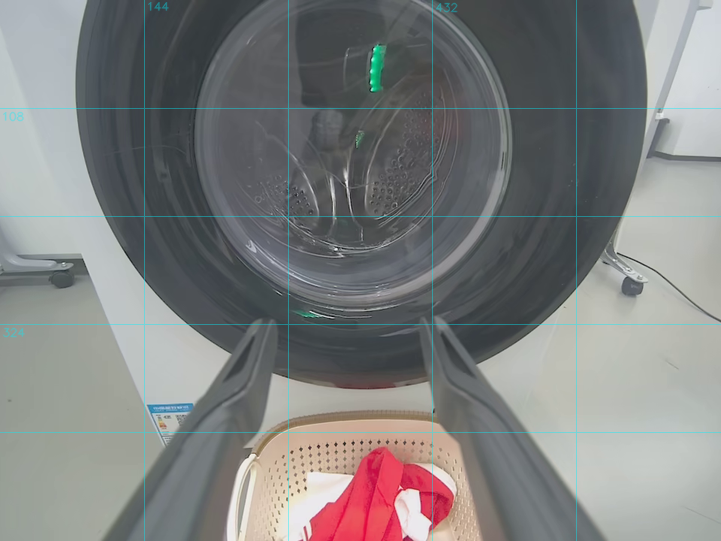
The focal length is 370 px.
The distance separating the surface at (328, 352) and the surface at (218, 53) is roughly 30.7 centimeters.
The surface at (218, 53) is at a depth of 31.5 centimeters.
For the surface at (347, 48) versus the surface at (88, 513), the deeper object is the surface at (88, 513).
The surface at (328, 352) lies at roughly 40.6 centimeters from the camera.
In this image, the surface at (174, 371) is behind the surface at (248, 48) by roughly 15.7 centimeters.
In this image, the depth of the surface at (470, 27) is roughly 31.5 centimeters.
